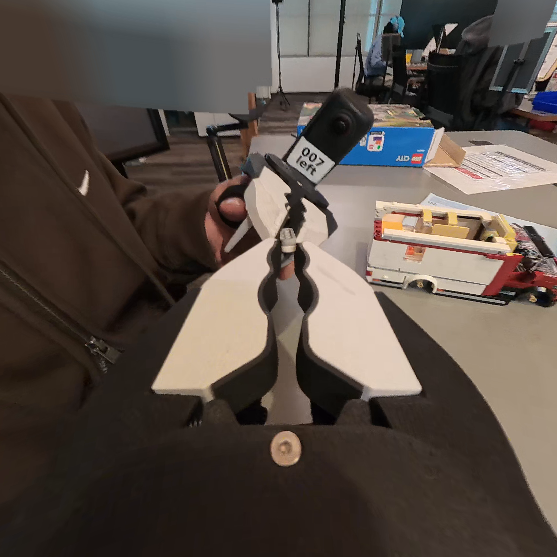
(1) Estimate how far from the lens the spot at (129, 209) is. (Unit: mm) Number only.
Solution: 353
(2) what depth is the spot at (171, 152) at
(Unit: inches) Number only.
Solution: 123.3
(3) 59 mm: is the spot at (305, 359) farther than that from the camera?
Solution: Yes.
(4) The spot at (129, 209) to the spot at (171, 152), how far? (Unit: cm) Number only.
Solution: 328.3
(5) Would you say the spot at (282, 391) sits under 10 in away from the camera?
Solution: Yes.
